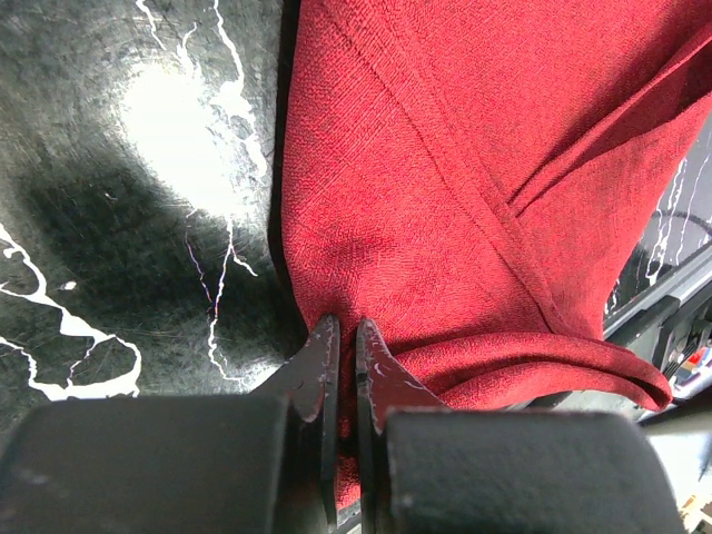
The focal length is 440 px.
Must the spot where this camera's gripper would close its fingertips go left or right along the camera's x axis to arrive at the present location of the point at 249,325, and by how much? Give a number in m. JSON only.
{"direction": "left", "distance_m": 0.034}

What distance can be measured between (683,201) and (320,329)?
31.4 centimetres

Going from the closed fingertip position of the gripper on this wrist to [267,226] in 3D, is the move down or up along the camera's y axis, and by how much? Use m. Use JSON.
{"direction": "up", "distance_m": 0.033}

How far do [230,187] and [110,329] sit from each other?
0.052m

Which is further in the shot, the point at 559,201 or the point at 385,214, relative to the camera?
the point at 559,201

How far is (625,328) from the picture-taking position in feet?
1.086

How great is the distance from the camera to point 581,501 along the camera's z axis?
3.0 cm

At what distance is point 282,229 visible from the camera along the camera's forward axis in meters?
0.135

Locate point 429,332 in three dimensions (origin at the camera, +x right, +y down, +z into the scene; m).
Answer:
(0.029, 0.024, 0.173)

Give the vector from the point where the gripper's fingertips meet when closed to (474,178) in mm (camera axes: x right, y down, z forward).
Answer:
(44, -53, 8)

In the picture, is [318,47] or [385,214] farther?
[385,214]

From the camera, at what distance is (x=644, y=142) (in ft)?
0.676

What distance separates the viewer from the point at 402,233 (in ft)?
0.494

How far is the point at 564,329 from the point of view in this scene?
0.741 ft

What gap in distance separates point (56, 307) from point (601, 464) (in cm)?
12.3

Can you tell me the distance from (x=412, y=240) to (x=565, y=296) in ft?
0.388

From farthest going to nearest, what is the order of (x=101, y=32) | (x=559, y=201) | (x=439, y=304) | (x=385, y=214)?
(x=559, y=201) > (x=439, y=304) > (x=385, y=214) > (x=101, y=32)

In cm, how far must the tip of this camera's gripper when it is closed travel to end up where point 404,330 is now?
2.6

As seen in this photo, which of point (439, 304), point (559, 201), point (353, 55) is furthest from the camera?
point (559, 201)

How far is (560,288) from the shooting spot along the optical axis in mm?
221

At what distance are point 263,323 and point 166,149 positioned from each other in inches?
2.46

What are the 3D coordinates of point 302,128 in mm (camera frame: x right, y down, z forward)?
(-16, -40, 122)

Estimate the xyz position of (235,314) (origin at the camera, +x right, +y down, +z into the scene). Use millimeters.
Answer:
(-39, 14, 139)

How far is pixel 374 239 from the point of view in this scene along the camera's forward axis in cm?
14.4

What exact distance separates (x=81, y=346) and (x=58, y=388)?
0.013m

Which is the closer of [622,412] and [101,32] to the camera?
[622,412]

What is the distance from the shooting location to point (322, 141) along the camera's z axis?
0.122 metres
